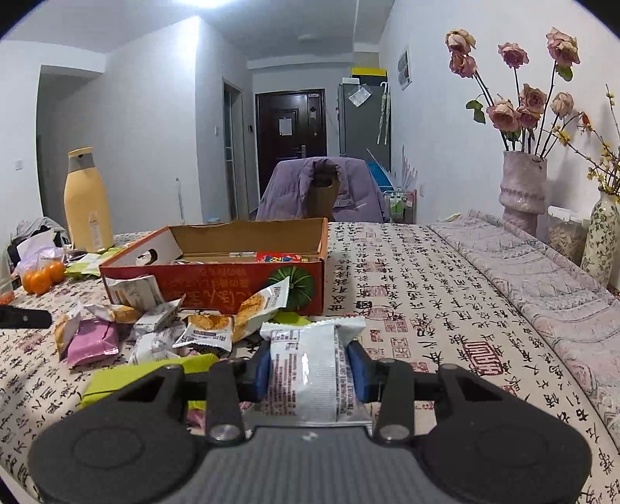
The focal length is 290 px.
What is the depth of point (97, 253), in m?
0.589
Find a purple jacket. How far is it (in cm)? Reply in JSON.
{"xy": [360, 202], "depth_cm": 127.1}
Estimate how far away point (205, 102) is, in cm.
258.8
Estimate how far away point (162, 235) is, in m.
0.517
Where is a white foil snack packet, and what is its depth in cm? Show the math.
Position in the image: (261, 307)
Endpoints: (234, 327), (289, 289)
Size in pixels = √((289 − 234)² + (327 − 289)²) = 67 px
True size ≈ 7.2 cm
Depth = focal length × true size ÷ size in pixels = 290 × 7.2 ÷ 67 = 31.2 cm
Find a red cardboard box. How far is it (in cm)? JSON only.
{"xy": [231, 275], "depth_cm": 33.0}
